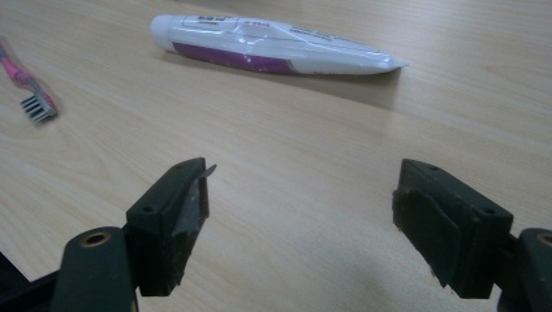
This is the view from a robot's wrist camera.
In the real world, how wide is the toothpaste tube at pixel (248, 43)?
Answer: roughly 3.4cm
